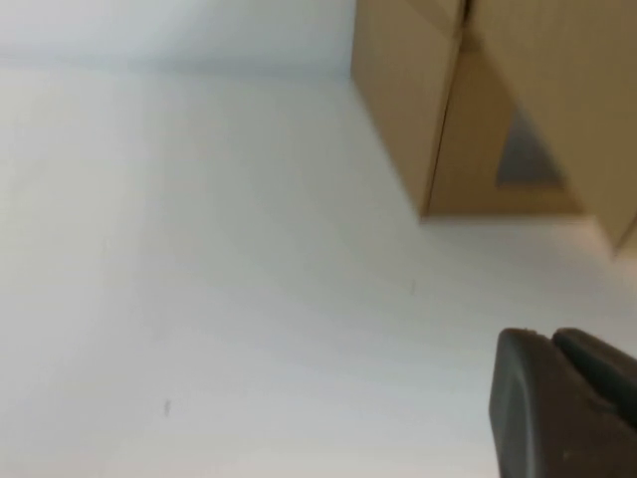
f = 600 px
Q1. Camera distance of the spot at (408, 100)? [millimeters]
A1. ~397mm

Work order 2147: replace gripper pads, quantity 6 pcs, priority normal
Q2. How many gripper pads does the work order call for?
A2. 6 pcs

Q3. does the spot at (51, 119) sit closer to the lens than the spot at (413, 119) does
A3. no

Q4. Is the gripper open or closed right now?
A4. It looks closed.

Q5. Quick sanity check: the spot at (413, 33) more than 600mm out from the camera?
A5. no

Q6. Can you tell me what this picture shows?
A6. A blurry view of a mostly empty pale surface, with brown, panel-like shapes at the upper right and dark gripper fingertips at the lower right.

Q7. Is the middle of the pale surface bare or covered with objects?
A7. The middle of the pale surface is bare apart from a few small marks.

